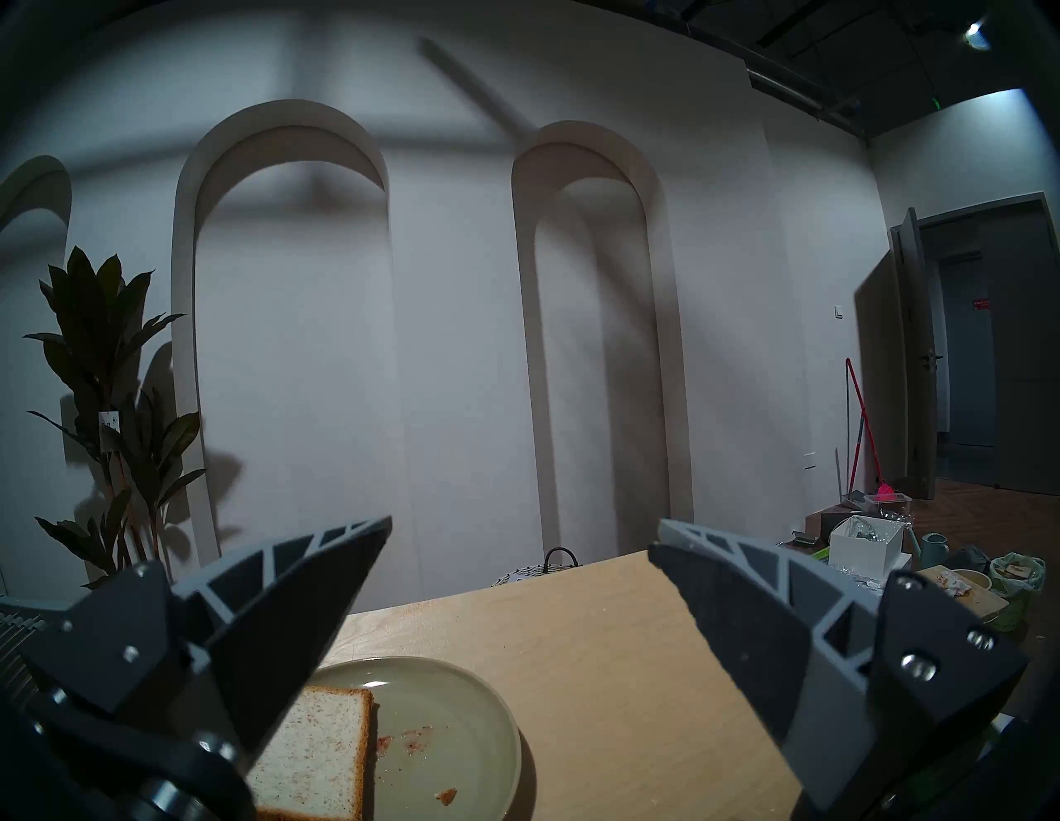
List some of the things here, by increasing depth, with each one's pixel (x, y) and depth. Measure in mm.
1. bread slice: [312, 768], 186 mm
2. green plate: [445, 744], 230 mm
3. white box: [875, 560], 1238 mm
4. gray door: [920, 356], 2614 mm

